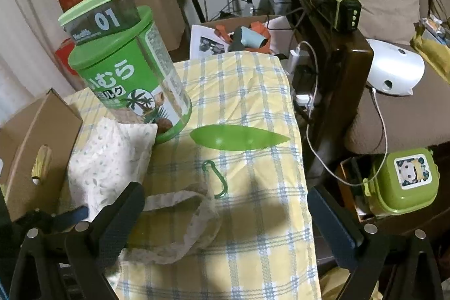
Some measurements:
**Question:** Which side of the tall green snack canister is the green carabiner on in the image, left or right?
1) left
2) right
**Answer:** 2

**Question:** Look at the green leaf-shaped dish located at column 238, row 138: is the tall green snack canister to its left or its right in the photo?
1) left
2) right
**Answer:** 1

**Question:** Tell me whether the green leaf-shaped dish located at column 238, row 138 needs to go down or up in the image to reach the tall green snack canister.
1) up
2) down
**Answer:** 1

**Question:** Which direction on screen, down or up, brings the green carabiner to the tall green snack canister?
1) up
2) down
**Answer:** 1

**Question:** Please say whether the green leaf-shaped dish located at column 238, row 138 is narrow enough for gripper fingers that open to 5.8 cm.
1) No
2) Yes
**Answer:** 2

